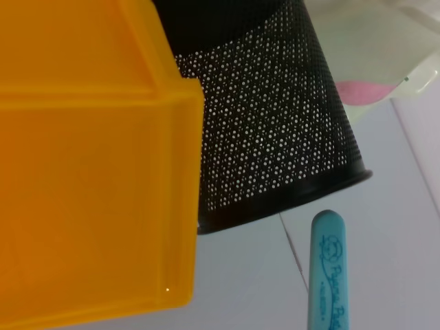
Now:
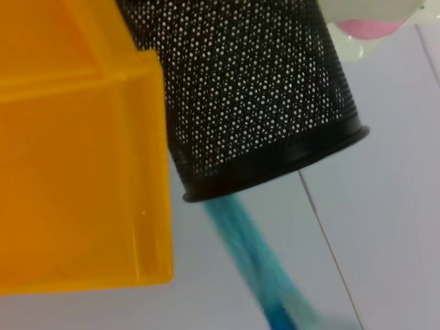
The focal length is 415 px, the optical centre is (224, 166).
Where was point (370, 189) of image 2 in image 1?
[354, 255]
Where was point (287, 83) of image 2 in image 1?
[304, 125]
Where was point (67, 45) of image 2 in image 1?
[127, 66]
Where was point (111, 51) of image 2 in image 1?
[164, 75]
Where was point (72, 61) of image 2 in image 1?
[131, 80]
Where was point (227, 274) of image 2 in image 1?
out of view
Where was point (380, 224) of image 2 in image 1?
[364, 292]
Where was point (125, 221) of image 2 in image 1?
[152, 243]
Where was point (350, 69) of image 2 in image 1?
hidden
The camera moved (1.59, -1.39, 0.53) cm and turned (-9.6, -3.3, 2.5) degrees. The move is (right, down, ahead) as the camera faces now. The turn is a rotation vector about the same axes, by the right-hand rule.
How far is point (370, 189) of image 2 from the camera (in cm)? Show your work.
In image 1: (354, 255)
Lens distortion: small
With the camera's turn undone = (354, 255) rotated by (9.6, 3.3, -2.5) degrees = (380, 179)
Parallax in x = 380 - 370 = 10 px
Pixels from centre = 380 - 224 = 156 px
Depth = (focal length * move right - pixels from centre * move ahead) / parallax = (415 * 1.59 - 156 * 0.53) / 10 = (659.85 - 82.68) / 10 = 577.17 / 10 = 57.7 cm
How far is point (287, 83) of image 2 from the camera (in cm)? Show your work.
In image 1: (304, 125)
Lens distortion: small
With the camera's turn undone = (304, 125) rotated by (9.6, 3.3, -2.5) degrees = (329, 48)
Parallax in x = 329 - 287 = 42 px
Pixels from centre = 329 - 224 = 105 px
Depth = (focal length * move right - pixels from centre * move ahead) / parallax = (415 * 1.59 - 105 * 0.53) / 42 = (659.85 - 55.65) / 42 = 604.2 / 42 = 14.4 cm
